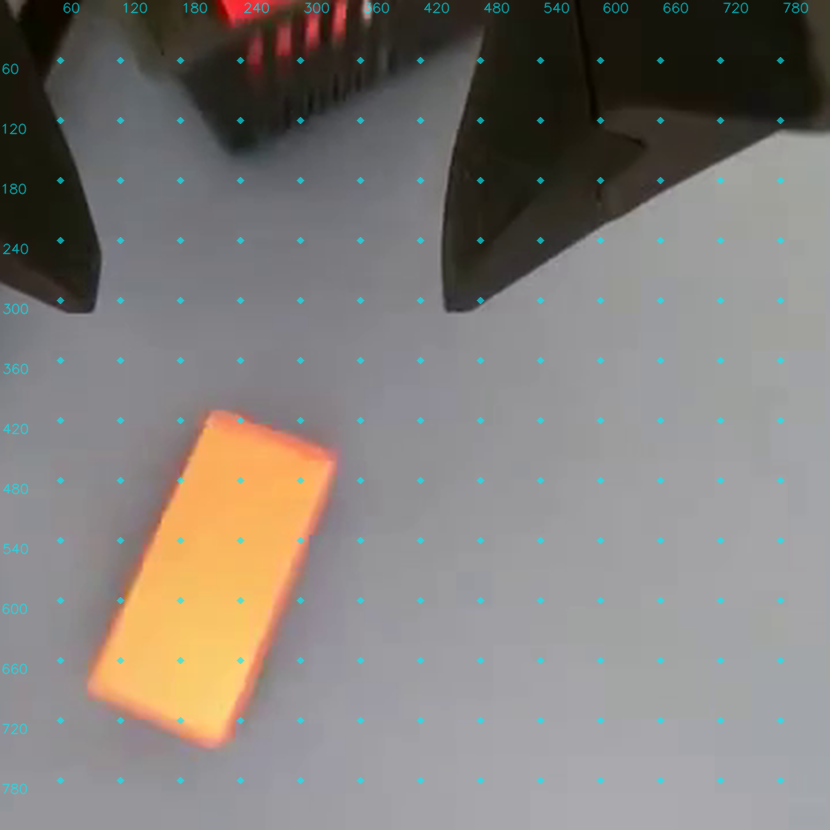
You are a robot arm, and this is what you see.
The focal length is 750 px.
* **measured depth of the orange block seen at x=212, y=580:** 15.2 cm
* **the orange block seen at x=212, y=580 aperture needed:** 3.1 cm
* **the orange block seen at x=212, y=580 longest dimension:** 6.2 cm
